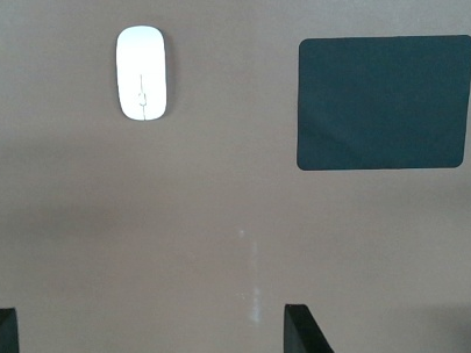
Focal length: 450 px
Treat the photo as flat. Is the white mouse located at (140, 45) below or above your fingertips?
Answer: above
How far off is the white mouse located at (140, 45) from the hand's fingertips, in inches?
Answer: 16.2 in
